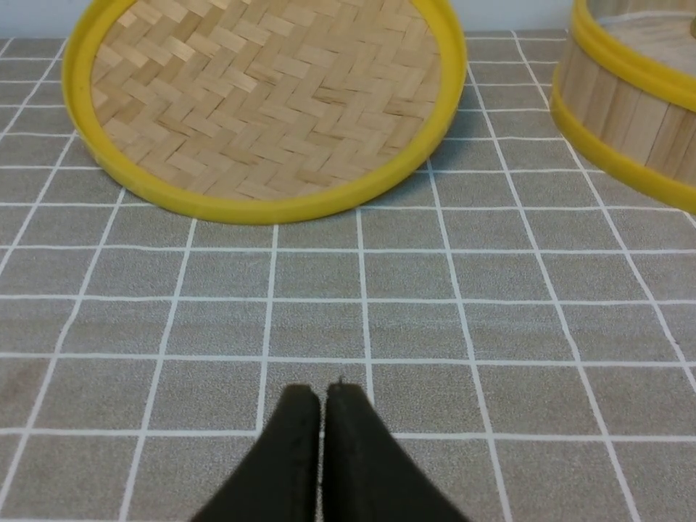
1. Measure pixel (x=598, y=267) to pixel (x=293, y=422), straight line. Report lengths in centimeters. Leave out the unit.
29.4
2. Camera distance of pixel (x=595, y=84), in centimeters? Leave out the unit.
40.2
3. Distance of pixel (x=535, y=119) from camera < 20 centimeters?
no
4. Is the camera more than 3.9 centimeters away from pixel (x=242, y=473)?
yes
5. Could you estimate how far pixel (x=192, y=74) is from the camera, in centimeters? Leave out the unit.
41.7
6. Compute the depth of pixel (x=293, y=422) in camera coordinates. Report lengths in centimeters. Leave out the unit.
9.7
